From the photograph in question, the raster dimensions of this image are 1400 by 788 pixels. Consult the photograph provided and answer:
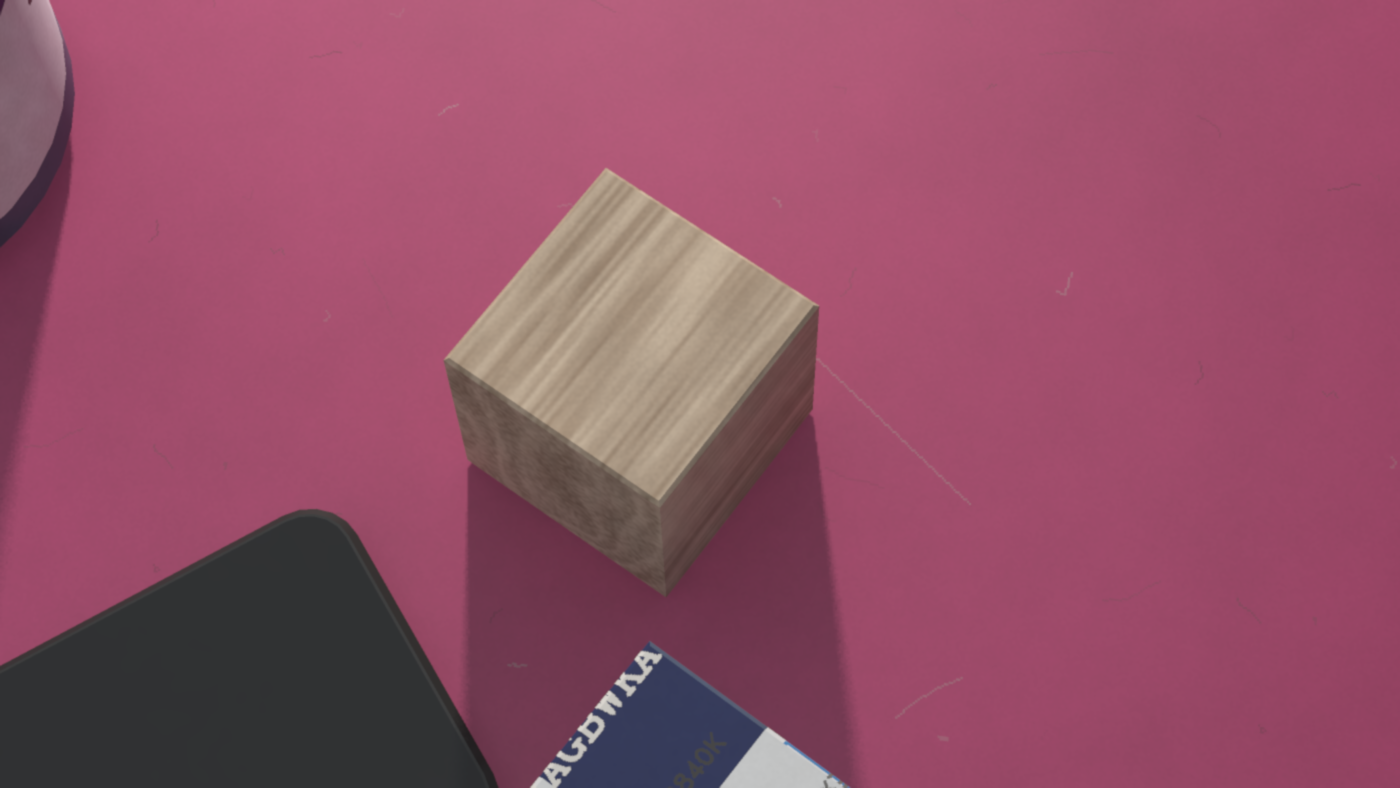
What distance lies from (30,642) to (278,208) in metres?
0.09

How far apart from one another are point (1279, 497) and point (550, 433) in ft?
0.43

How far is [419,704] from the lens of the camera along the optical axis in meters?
0.45

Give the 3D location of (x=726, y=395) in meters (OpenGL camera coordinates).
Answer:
(0.004, 0.000, -0.431)

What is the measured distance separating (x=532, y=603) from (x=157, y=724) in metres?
0.07

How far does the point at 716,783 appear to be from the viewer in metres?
0.41

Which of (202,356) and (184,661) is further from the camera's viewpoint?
(202,356)

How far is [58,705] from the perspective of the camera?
0.45 metres

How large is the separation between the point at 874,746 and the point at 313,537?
0.10m

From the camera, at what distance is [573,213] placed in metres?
0.44

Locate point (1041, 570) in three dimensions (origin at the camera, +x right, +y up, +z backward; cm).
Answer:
(5.9, -3.0, -46.4)

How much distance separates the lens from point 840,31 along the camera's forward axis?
508 millimetres

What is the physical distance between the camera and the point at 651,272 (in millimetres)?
440

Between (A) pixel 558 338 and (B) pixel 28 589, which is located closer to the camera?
(A) pixel 558 338

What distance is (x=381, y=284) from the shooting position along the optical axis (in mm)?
488

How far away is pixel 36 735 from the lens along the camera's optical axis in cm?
44.6

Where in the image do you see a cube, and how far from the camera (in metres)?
[635,380], 0.432 metres
